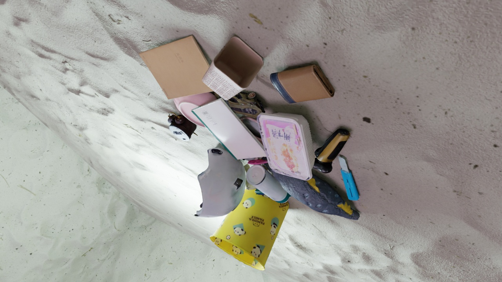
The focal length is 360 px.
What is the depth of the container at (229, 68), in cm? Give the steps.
Edge pixels: (250, 47), (214, 92)
Actual span across the line of sight ≈ 12.7 cm
Span in the image = sqrt((250 - 214)^2 + (92 - 47)^2) = 58 px
Depth = focal length * actual span / span in the image = 360 * 12.7 / 58 = 78.8 cm
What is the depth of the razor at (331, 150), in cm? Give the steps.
Edge pixels: (341, 127), (318, 170)
Actual span across the line of sight ≈ 11.8 cm
Span in the image = sqrt((341 - 318)^2 + (170 - 127)^2) = 49 px
Depth = focal length * actual span / span in the image = 360 * 11.8 / 49 = 86.7 cm
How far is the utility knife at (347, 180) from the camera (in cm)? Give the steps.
Edge pixels: (340, 155), (354, 200)
Actual span across the line of sight ≈ 13.1 cm
Span in the image = sqrt((354 - 340)^2 + (200 - 155)^2) = 47 px
Depth = focal length * actual span / span in the image = 360 * 13.1 / 47 = 100.3 cm
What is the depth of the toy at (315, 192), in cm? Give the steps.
Edge pixels: (272, 171), (351, 219)
Actual span across the line of sight ≈ 28.0 cm
Span in the image = sqrt((351 - 272)^2 + (219 - 171)^2) = 92 px
Depth = focal length * actual span / span in the image = 360 * 28.0 / 92 = 109.6 cm
